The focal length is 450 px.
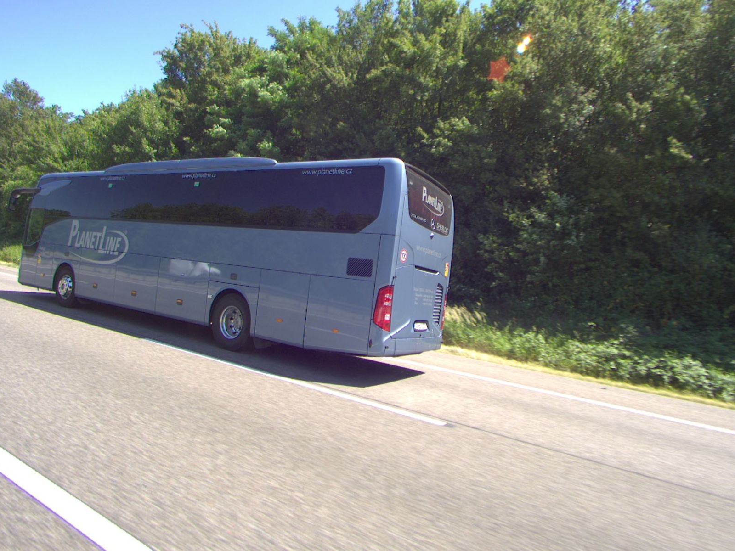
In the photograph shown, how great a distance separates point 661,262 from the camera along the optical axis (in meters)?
14.8

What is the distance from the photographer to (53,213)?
12025mm

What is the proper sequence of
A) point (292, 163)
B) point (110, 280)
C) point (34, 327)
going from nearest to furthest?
point (292, 163) → point (34, 327) → point (110, 280)

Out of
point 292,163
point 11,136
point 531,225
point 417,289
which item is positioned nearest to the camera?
point 417,289

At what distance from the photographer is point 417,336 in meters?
6.43

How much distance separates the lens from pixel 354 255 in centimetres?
706

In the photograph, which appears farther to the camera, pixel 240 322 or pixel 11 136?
pixel 11 136

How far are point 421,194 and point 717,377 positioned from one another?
9978 mm

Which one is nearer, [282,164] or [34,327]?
[282,164]

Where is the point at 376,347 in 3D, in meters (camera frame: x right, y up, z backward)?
(0.14, -1.04, -6.75)

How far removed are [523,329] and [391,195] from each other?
33.5ft

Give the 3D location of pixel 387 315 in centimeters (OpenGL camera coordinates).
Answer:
(29, -58, -670)

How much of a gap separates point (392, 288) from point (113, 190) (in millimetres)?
7934

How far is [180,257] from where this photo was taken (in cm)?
924

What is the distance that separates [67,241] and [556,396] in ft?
39.2

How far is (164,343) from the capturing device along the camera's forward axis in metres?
8.67

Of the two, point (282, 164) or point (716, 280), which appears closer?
point (282, 164)

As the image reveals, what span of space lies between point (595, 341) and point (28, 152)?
1573 inches

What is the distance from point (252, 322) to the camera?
8.27 metres

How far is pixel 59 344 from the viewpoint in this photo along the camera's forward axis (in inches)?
289

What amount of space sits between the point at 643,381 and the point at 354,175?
9894 millimetres

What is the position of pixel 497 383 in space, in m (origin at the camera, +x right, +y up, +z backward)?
(2.56, -2.04, -8.86)

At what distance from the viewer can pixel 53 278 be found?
38.7ft
